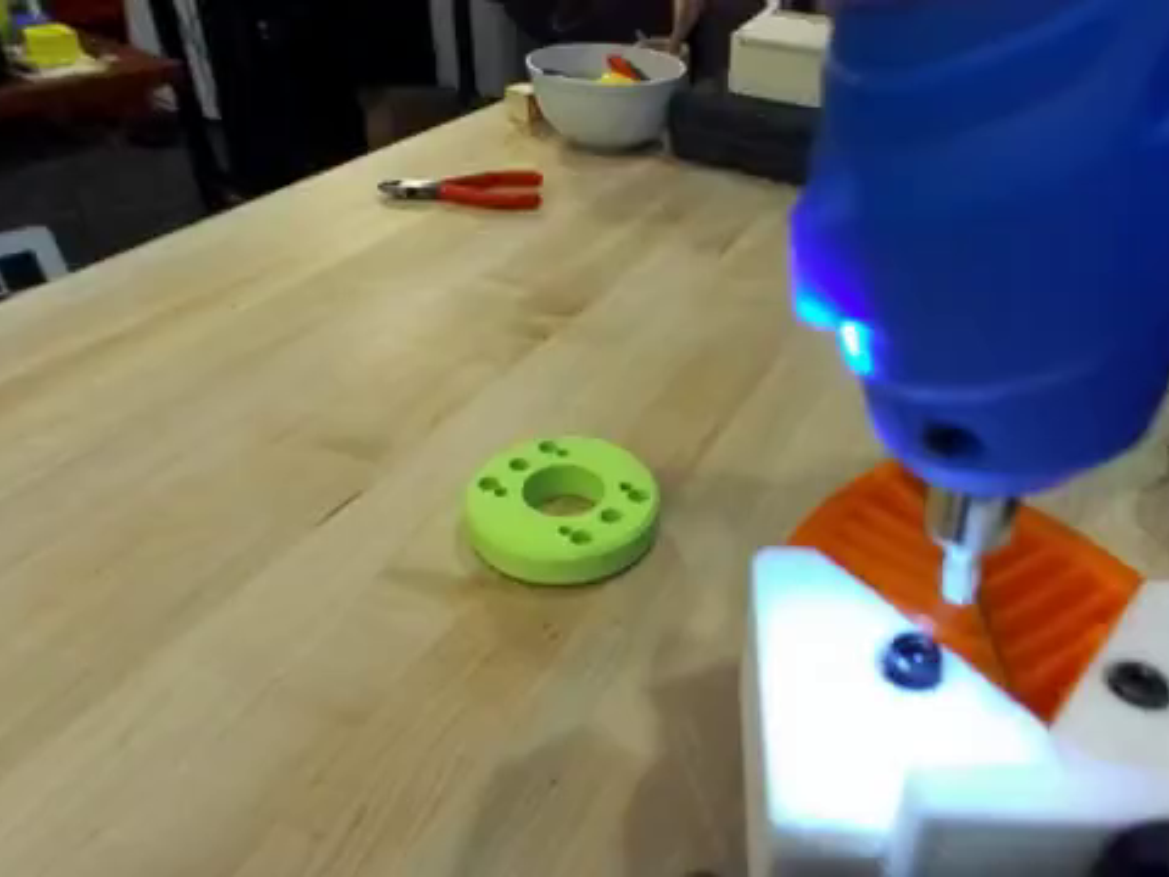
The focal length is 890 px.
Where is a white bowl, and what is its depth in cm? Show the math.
Pixel: (602, 98)
Opposite edges: (535, 93), (671, 99)
Apparent size = sqrt((671 - 535)^2 + (99 - 93)^2) = 136 px
True size: about 12.6 cm
Depth = focal length * true size / apparent size = 890 * 12.6 / 136 = 82.5 cm
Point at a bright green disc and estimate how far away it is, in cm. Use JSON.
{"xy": [558, 507], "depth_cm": 42.6}
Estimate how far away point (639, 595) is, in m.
0.39
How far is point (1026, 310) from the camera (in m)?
0.08
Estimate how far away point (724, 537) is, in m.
0.42
